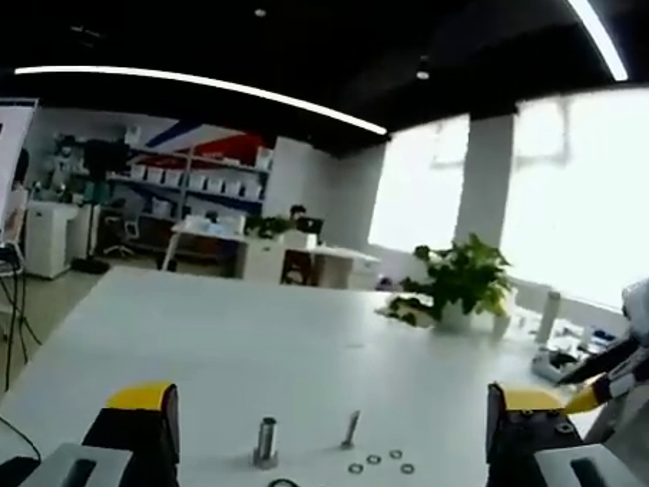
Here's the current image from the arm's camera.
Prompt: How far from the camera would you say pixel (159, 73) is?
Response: 369.5cm

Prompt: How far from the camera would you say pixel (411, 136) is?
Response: 433.1cm

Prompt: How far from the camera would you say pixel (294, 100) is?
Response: 421.0cm

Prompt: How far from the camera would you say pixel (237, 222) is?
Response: 347.1cm

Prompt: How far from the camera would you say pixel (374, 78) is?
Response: 352.2cm

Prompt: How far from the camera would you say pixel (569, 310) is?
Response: 182.6cm

